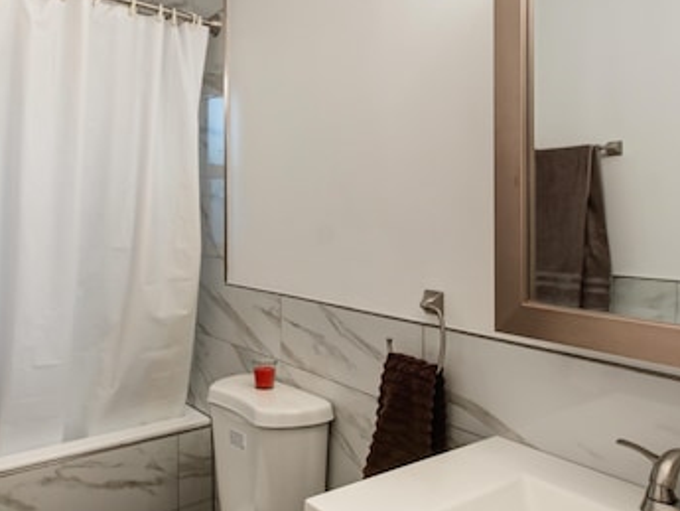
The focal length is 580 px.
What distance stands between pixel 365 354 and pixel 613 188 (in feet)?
2.47

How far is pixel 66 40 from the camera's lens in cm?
180

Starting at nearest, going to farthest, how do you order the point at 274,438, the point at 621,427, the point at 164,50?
the point at 621,427 < the point at 274,438 < the point at 164,50

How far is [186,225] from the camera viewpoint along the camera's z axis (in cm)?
210

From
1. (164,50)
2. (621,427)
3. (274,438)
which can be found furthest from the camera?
(164,50)

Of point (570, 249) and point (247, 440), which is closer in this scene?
point (570, 249)

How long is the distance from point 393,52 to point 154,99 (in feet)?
3.20

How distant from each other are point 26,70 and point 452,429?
1.61 metres

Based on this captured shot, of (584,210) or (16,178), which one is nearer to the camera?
(584,210)

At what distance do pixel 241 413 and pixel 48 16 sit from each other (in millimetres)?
1378

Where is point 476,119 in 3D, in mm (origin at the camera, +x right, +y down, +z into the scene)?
(288, -297, 1258)

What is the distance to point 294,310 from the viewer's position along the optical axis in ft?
5.95

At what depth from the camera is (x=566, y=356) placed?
3.74 feet

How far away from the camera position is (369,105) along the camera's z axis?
4.97 feet

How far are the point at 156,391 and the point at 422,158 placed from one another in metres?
1.33

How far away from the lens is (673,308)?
3.18ft

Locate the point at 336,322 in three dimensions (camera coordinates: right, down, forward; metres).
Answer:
(-0.02, 0.18, 1.65)

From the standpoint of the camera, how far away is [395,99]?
1.44m

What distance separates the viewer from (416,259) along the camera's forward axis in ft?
4.65

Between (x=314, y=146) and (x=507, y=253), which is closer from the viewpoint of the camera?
(x=507, y=253)

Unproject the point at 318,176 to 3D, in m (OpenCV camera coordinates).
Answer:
(-0.07, -0.24, 1.70)

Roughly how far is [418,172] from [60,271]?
1.22 meters

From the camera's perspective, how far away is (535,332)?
3.64ft
